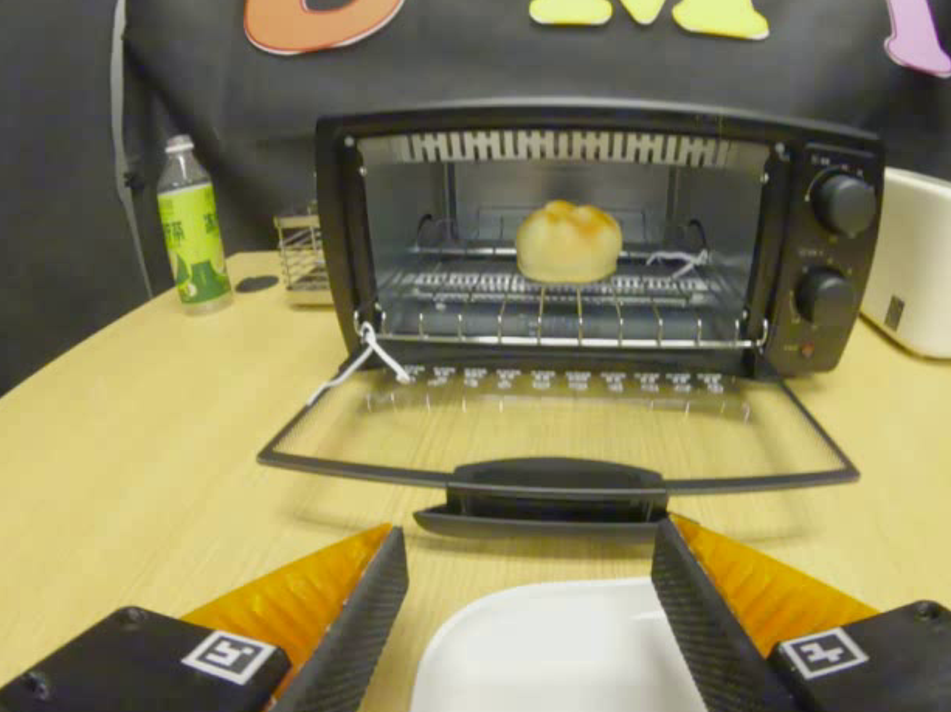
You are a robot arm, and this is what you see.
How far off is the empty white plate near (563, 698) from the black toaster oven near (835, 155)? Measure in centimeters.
The segment joining the black toaster oven near (835, 155) and the empty white plate near (563, 698) has a length of 31.6 centimeters.
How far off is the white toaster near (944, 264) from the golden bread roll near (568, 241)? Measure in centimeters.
The segment joining the golden bread roll near (568, 241) and the white toaster near (944, 264) has a length of 30.7 centimeters.
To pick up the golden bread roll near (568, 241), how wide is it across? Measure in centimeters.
Measured across, the golden bread roll near (568, 241) comes to 6.2 centimeters.
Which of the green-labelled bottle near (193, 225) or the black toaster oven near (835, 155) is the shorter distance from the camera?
Of the green-labelled bottle near (193, 225) and the black toaster oven near (835, 155), nearest the camera position is the black toaster oven.
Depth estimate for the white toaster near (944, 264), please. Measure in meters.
Looking through the camera, the white toaster near (944, 264) is about 0.297 meters away.
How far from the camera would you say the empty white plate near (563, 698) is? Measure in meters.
Along the camera's viewing axis, the empty white plate near (563, 698) is 0.126 meters out.
